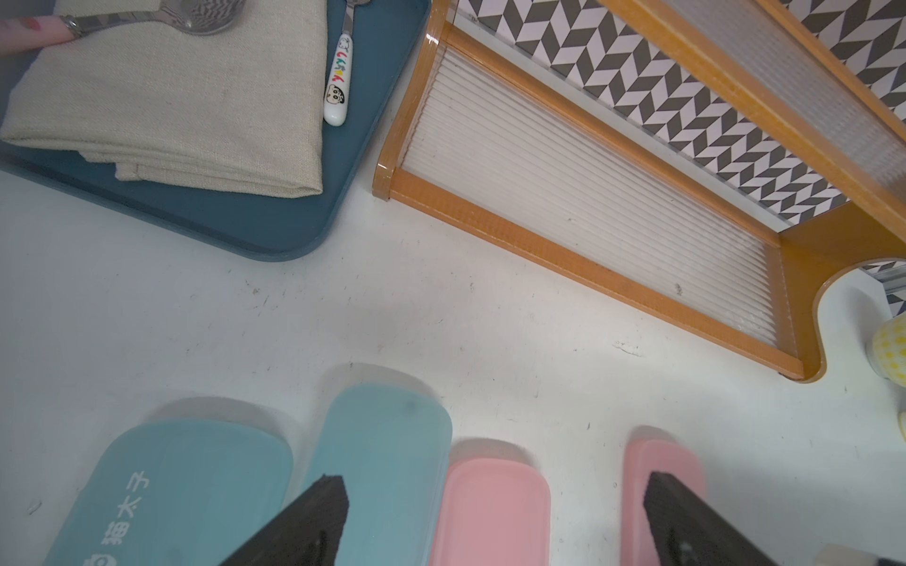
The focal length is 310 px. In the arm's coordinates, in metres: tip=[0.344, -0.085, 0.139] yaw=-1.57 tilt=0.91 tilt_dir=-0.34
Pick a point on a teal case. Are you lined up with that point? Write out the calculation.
Teal case: pixel (388, 441)
Going straight down, the gripper lands at: (404, 458)
Offset right in the picture ≈ -0.010 m
Offset up in the picture ≈ 0.009 m
Picture right, in the arm's axes = (cos(yaw), sin(yaw)) = (cos(-1.57), sin(-1.57)) = (0.001, -1.000)
Picture up, in the arm's axes = (-sin(yaw), cos(yaw)) = (1.000, 0.001)
Move = offset right × picture right + offset up × picture up = -0.010 × (0.001, -1.000) + 0.009 × (1.000, 0.001) = (0.009, 0.010) m
New position = tip + move = (0.344, -0.085) + (0.009, 0.010) = (0.353, -0.075) m
Length of the move = √(0.009² + 0.010²) = 0.013 m
Lined up (within 0.02 m)? 0.013 < 0.02, so yes
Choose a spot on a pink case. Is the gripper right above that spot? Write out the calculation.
Pink case: pixel (495, 499)
Going straight down, the gripper lands at: (404, 458)
Offset right in the picture ≈ 0.063 m
Offset up in the picture ≈ -0.025 m
Picture right, in the arm's axes = (cos(yaw), sin(yaw)) = (cos(-1.57), sin(-1.57)) = (0.001, -1.000)
Picture up, in the arm's axes = (-sin(yaw), cos(yaw)) = (1.000, 0.001)
Move = offset right × picture right + offset up × picture up = 0.063 × (0.001, -1.000) + (-0.025) × (1.000, 0.001) = (-0.025, -0.063) m
New position = tip + move = (0.344, -0.085) + (-0.025, -0.063) = (0.319, -0.148) m
Length of the move = √((-0.025)² + (-0.063)²) = 0.068 m
Lined up (within 0.02 m)? 0.068 ≥ 0.02, so no
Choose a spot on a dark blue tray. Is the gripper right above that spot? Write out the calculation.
Dark blue tray: pixel (245, 221)
Going straight down, the gripper lands at: (404, 458)
Offset right in the picture ≈ -0.116 m
Offset up in the picture ≈ 0.136 m
Picture right, in the arm's axes = (cos(yaw), sin(yaw)) = (cos(-1.57), sin(-1.57)) = (0.001, -1.000)
Picture up, in the arm's axes = (-sin(yaw), cos(yaw)) = (1.000, 0.001)
Move = offset right × picture right + offset up × picture up = -0.116 × (0.001, -1.000) + 0.136 × (1.000, 0.001) = (0.136, 0.116) m
New position = tip + move = (0.344, -0.085) + (0.136, 0.116) = (0.480, 0.031) m
Length of the move = √(0.136² + 0.116²) = 0.179 m
Lined up (within 0.02 m)? 0.179 ≥ 0.02, so no
